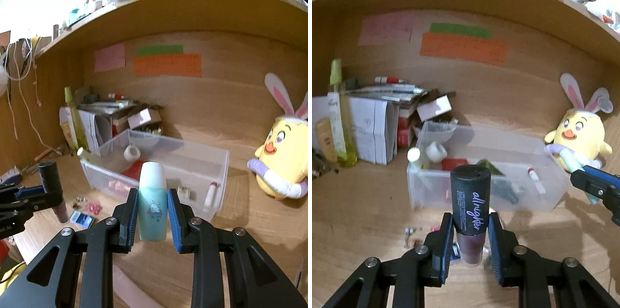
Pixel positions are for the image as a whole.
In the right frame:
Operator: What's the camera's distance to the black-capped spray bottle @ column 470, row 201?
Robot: 9.8 centimeters
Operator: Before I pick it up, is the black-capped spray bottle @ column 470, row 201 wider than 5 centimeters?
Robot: no
